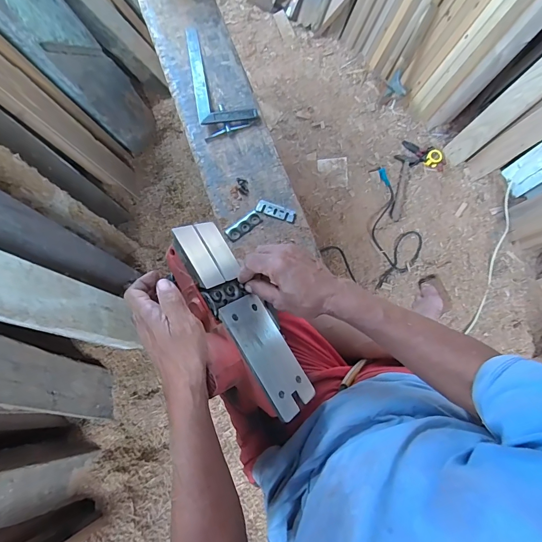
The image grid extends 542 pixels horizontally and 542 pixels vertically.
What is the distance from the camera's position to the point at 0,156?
0.822 meters

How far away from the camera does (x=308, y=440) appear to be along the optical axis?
19.24 inches

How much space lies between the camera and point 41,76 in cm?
103.5

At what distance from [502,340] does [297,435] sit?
1.077m

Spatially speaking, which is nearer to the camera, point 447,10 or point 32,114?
point 32,114

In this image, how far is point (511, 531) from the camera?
22.1 centimetres

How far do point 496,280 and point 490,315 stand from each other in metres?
0.138

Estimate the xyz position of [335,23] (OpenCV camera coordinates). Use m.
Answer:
(0.275, -1.042, 1.585)

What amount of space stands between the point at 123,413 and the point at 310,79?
4.782 ft

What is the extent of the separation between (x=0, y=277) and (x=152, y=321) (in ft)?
1.652

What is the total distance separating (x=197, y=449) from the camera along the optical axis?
37.3 centimetres

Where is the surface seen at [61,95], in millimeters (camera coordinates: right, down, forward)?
(-605, -504, 1089)

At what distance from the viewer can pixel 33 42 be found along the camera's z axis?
100.8cm

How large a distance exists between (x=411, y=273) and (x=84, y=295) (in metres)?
1.070

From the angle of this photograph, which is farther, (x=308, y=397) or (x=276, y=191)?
(x=276, y=191)

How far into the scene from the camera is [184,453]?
1.207ft

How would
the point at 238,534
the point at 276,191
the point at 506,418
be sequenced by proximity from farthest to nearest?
the point at 276,191, the point at 238,534, the point at 506,418

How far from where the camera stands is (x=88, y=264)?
0.956 m

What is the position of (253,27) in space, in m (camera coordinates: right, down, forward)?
(-0.074, -1.037, 1.608)

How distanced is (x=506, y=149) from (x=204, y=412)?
1.426 meters

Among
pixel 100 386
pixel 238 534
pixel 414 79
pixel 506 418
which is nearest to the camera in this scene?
pixel 506 418

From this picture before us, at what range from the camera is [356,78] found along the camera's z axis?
1.587 meters

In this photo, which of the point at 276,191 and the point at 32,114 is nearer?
the point at 276,191
